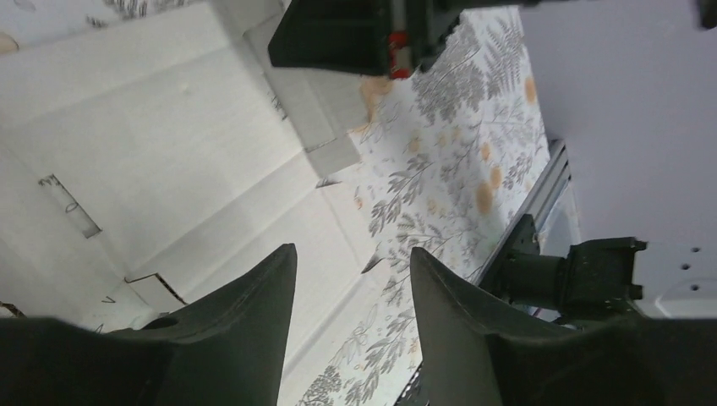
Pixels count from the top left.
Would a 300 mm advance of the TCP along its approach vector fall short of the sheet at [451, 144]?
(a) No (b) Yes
(a) No
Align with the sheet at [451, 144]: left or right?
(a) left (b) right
(b) right
